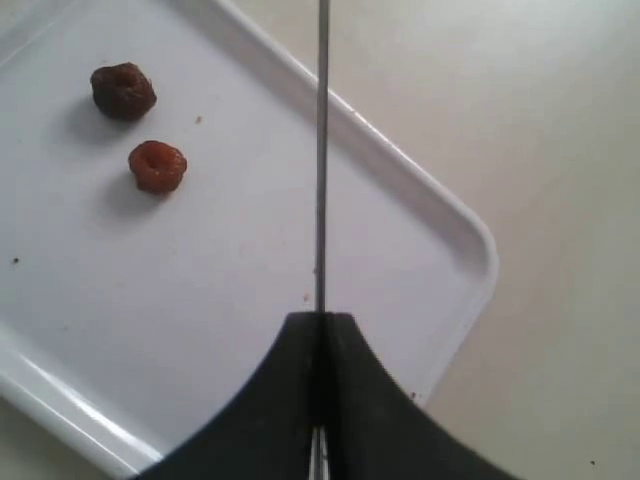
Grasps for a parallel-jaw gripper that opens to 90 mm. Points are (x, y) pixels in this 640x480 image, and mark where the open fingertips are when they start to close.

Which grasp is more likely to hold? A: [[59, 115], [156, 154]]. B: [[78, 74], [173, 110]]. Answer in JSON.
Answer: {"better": "B", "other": "misses"}

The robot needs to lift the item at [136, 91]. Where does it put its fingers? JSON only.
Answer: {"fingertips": [[68, 105], [178, 90]]}

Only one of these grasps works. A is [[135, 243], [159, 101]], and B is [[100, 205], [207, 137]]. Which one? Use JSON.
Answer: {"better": "B", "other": "blocked"}

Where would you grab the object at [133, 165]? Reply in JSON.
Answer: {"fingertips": [[155, 217], [162, 128]]}

